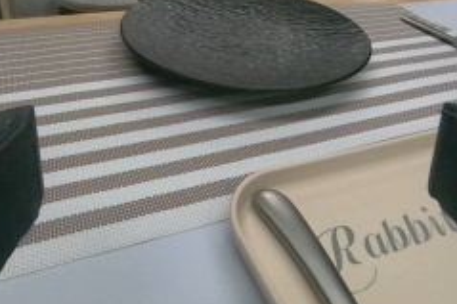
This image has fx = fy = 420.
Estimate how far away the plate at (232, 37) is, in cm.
34.1
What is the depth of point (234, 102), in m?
0.291
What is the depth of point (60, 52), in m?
0.343
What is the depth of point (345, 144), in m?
0.257
